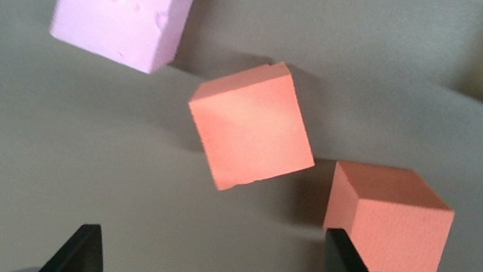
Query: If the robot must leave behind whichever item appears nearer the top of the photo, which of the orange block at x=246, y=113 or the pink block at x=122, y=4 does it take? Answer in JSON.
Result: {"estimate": "the orange block"}
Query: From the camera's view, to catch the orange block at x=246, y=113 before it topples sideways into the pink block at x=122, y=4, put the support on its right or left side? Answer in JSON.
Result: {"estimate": "left"}
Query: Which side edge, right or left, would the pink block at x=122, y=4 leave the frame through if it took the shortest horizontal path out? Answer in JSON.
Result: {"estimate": "left"}
